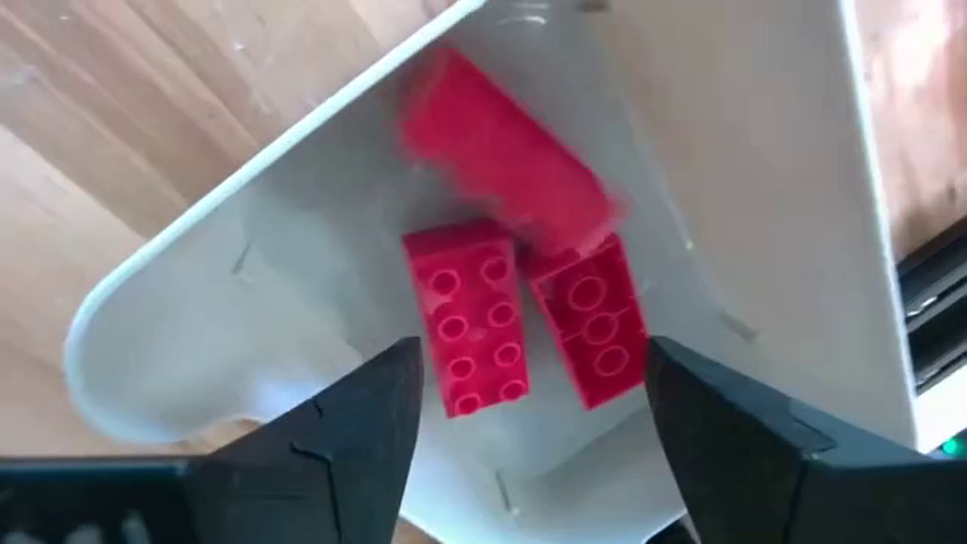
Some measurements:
the white tray at (272, 287) horizontal side vs hand: Left.
the white tray at (272, 287) axial distance ahead of gripper: 53 mm.
